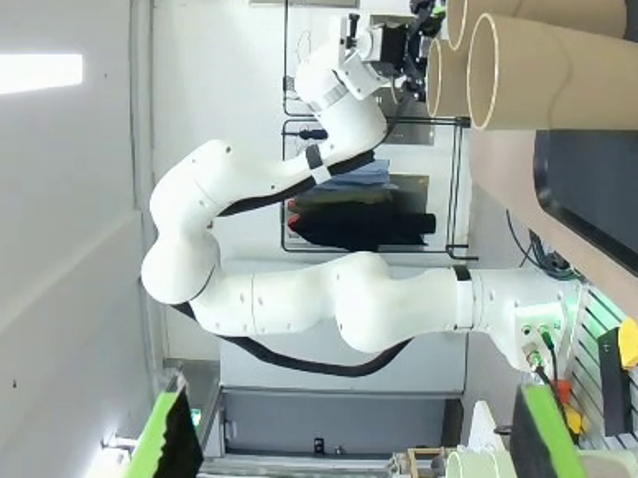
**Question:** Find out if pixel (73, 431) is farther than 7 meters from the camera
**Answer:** No.

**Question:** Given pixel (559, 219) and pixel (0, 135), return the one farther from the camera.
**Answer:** Pixel (0, 135).

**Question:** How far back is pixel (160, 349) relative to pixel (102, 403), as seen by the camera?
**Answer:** 1.24 meters.

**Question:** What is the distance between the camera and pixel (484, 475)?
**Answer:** 0.67 meters.

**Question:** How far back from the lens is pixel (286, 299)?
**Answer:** 0.98 meters.

